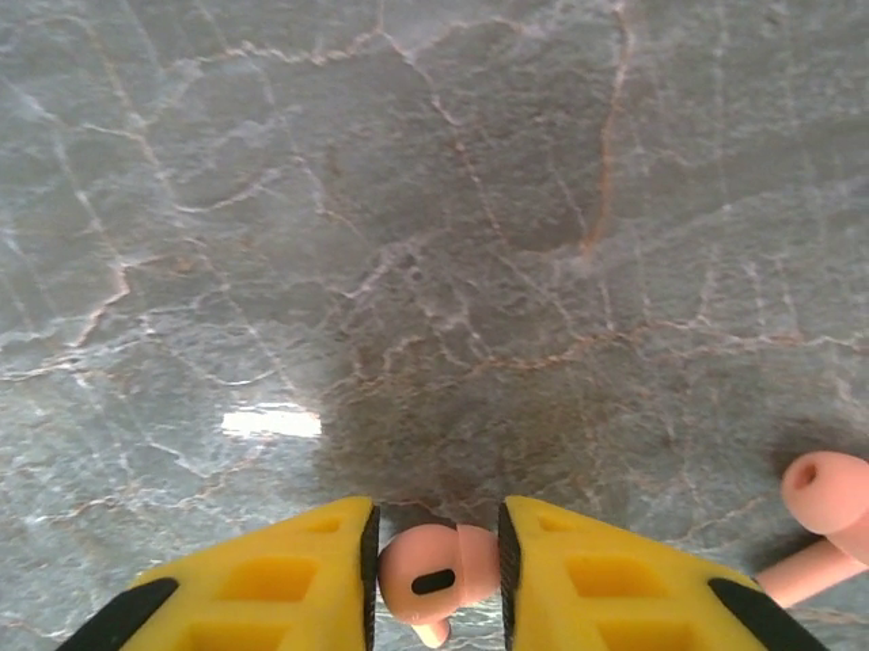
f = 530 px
Q: in the gripper's own frame, how should the end effector translate to align with the pink earbud at column 824, row 484? Roughly is fine. Reply in plain English.
For the TCP to aim directly at the pink earbud at column 824, row 484, the required in-plane correction is 6 centimeters to the right and 2 centimeters up.
